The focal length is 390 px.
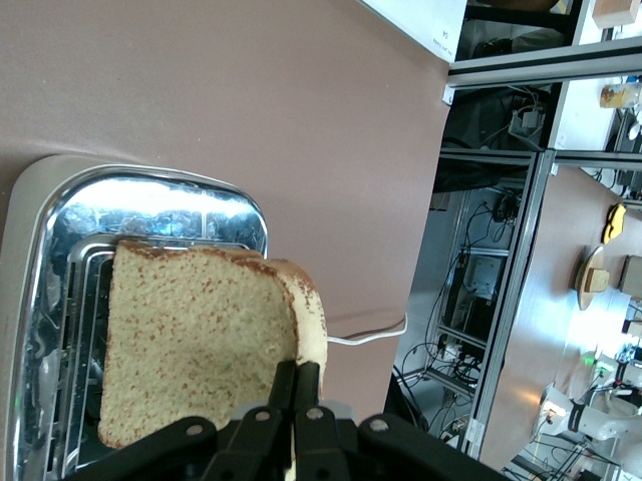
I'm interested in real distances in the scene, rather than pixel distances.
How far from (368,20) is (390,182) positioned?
253 mm

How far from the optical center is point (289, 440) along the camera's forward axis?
126 millimetres

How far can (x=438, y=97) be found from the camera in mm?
720

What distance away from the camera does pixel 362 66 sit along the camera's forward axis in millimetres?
577

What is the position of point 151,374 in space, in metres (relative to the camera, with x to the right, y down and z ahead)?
(-0.090, 0.069, 0.202)

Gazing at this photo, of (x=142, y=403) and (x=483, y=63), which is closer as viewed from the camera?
(x=142, y=403)

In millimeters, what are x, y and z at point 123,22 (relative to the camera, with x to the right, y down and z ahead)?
(-188, -207, 362)

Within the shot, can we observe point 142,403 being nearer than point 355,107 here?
Yes

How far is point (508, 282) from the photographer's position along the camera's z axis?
1.265 metres

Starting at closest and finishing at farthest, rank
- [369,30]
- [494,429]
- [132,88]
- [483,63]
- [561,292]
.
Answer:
[132,88]
[369,30]
[483,63]
[494,429]
[561,292]

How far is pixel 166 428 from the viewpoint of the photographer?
0.361 feet

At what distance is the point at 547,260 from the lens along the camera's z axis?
53.79 inches

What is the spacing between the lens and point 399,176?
68.9 cm

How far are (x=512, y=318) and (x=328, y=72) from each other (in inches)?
41.69

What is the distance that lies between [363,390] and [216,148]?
1.739 feet

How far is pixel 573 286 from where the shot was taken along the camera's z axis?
5.534 ft

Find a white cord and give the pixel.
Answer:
(366,334)

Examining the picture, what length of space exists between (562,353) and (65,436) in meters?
2.037
